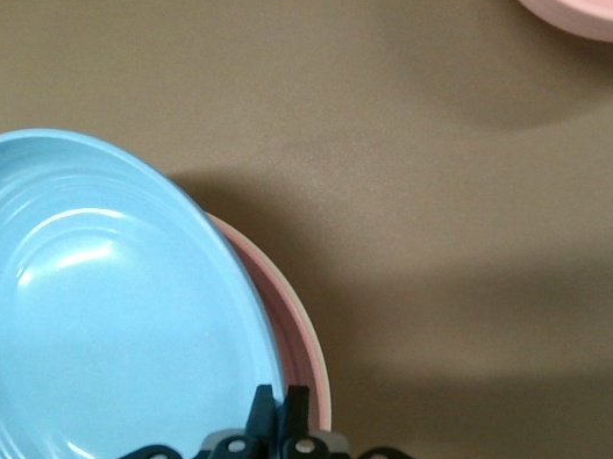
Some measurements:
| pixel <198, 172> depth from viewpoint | 24.0 centimeters |
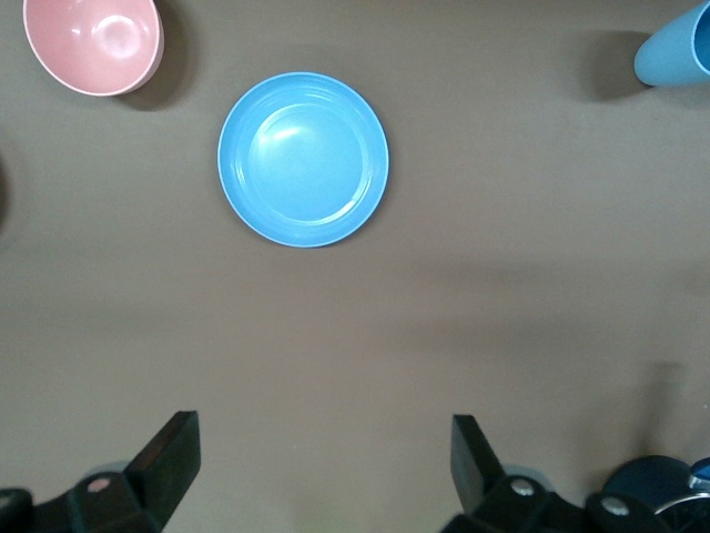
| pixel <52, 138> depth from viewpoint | 51.3 centimeters |
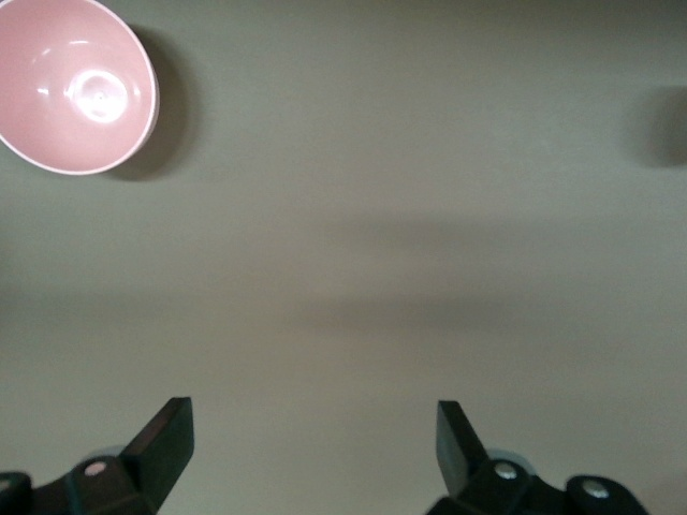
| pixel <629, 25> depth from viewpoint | 39.7 centimeters |
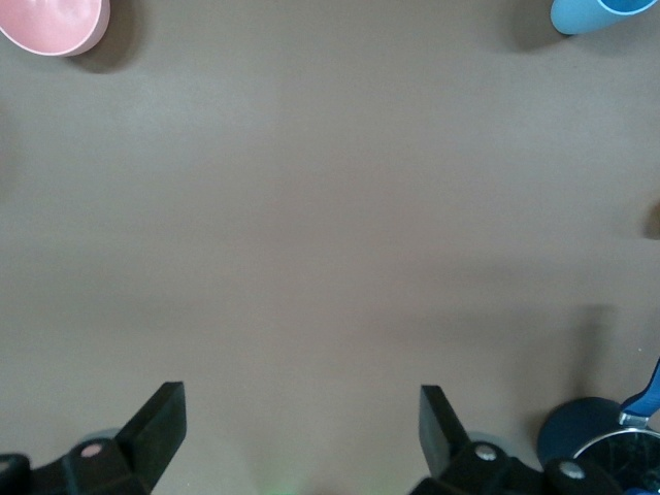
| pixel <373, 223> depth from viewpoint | 55.4 centimeters |
